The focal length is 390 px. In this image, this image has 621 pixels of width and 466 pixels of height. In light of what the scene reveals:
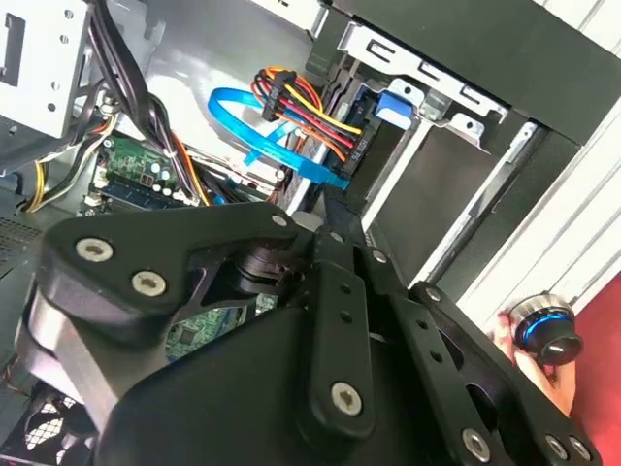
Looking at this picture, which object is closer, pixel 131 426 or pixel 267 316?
pixel 131 426

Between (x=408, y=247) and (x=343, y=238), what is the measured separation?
0.544ft

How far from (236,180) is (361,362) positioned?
242 mm

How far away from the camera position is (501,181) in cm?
18.8

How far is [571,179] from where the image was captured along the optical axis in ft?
1.222

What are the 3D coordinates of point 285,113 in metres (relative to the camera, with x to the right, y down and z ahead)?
(-0.011, -0.059, 0.192)

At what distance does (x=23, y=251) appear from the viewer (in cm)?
29.7

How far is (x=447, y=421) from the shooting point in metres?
0.066

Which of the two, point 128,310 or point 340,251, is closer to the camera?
point 128,310

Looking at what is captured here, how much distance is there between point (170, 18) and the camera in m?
0.296

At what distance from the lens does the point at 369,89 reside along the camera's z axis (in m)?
0.189

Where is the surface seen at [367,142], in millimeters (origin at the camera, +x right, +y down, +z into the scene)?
(28, -42, 183)

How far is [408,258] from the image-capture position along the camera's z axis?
0.895 ft

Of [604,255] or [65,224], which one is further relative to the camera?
[604,255]

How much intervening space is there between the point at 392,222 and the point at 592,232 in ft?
0.789

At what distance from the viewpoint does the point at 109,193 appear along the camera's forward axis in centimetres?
31.2

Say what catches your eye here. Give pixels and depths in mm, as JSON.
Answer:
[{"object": "round blue-lit knob", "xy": [546, 328], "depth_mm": 405}]

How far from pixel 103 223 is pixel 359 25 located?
12.9cm
